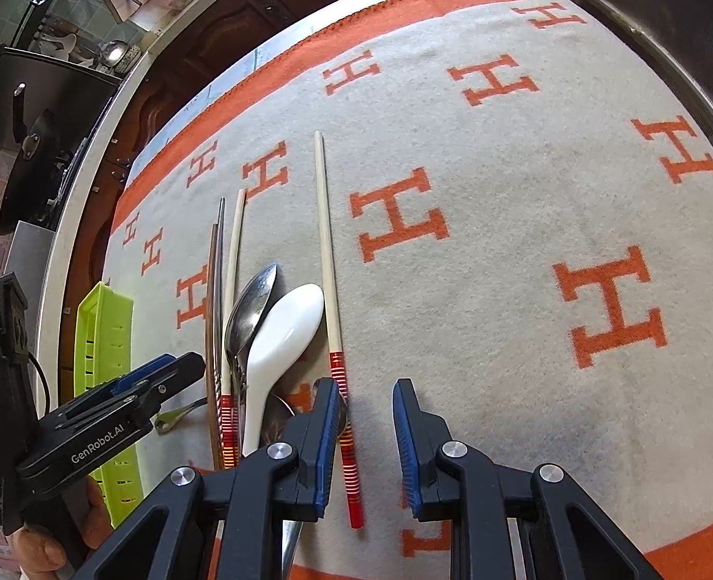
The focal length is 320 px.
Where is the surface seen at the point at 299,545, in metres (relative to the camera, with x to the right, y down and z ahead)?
(-0.034, 0.145, 0.139)

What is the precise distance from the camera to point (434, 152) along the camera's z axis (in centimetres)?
15.9

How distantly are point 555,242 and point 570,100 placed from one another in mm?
94

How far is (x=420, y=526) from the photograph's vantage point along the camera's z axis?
0.12m

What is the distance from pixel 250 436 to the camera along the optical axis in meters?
0.16

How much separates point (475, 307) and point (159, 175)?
411 mm

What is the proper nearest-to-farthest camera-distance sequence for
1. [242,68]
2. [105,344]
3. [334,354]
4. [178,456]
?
[334,354]
[178,456]
[105,344]
[242,68]

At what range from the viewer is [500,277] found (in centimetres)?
12.9

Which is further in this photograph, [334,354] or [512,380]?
[334,354]

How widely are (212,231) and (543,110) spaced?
9.69 inches

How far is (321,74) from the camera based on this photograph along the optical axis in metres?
0.23

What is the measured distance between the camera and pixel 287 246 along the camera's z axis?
0.629ft

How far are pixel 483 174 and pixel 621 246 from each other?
75 mm

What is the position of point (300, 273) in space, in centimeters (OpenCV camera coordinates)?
(-3.2, -0.9, 18.1)

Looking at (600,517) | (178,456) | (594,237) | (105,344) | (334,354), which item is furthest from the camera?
(105,344)

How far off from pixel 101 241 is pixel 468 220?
1.976 feet

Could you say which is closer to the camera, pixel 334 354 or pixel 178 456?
pixel 334 354

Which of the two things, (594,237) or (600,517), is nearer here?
(600,517)

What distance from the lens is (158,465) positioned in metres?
0.22

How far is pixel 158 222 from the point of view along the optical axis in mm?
305

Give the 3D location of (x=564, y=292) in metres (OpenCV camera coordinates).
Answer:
(0.087, 0.000, 0.114)

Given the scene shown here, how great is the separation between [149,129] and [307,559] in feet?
2.76

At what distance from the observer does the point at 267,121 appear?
0.802ft
